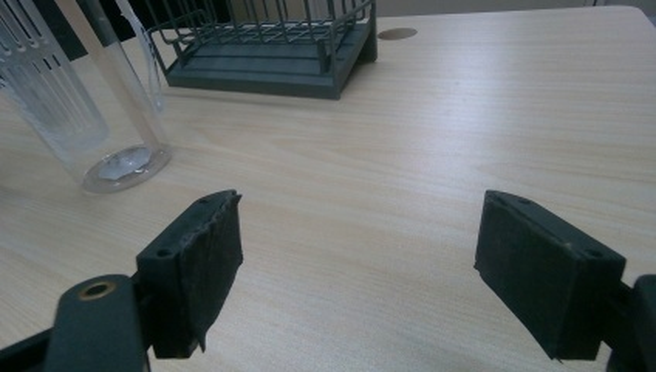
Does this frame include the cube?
No.

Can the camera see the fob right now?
No.

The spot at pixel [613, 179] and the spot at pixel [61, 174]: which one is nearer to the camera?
The spot at pixel [613, 179], I think.

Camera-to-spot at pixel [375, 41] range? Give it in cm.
34.4 cm, roughly.

